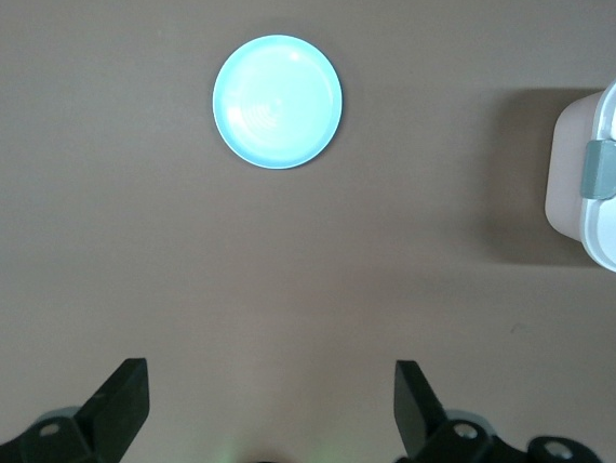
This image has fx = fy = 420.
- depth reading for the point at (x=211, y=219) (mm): 647
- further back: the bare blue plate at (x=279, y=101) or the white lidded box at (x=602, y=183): bare blue plate
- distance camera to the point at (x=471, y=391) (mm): 686
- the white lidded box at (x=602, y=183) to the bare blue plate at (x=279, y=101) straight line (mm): 416
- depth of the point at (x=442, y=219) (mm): 638
